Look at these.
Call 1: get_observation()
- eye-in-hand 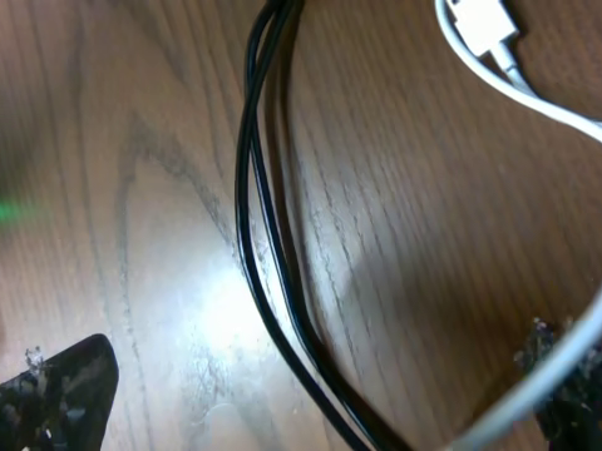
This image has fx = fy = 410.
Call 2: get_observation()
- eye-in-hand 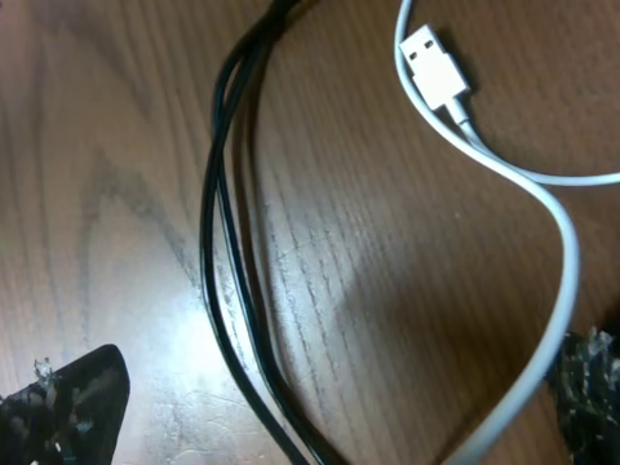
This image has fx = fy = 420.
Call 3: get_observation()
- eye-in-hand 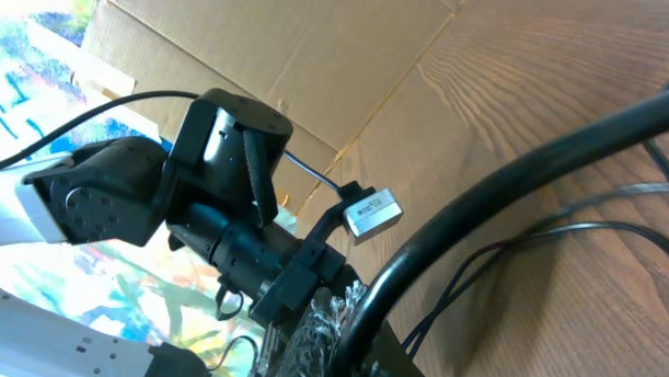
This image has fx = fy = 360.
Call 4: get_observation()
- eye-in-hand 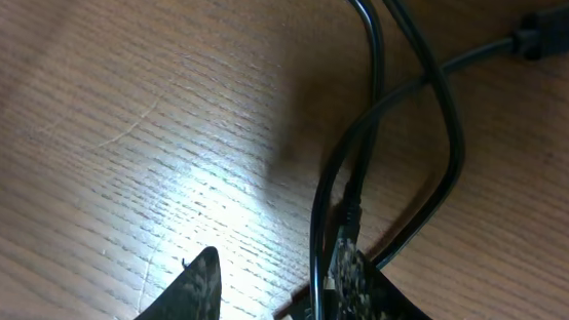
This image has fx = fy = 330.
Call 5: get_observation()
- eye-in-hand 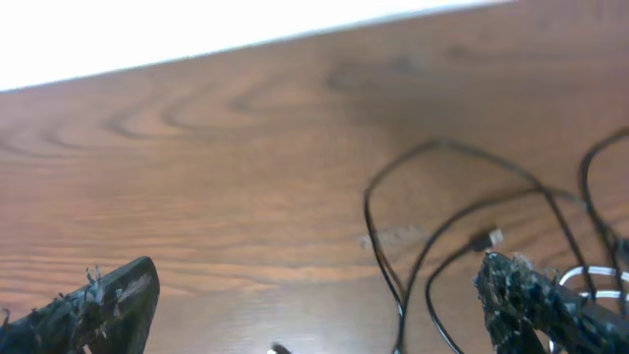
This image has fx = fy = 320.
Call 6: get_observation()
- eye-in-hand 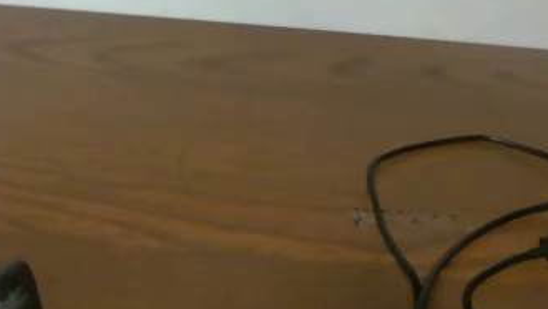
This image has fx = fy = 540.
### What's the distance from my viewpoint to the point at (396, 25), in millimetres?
582

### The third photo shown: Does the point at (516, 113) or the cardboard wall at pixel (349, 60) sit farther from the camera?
cardboard wall at pixel (349, 60)

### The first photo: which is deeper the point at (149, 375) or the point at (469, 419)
point at (149, 375)

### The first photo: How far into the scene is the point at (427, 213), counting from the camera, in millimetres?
139

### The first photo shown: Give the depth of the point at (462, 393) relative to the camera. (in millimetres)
136

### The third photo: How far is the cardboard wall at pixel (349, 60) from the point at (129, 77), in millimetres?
495

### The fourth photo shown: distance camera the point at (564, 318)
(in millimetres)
136

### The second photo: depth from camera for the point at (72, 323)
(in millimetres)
194

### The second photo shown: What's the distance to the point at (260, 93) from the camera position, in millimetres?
165

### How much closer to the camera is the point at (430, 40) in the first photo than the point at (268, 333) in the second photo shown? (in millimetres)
25

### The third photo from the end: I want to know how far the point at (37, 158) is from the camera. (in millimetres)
132

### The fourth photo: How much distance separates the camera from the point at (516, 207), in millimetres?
128

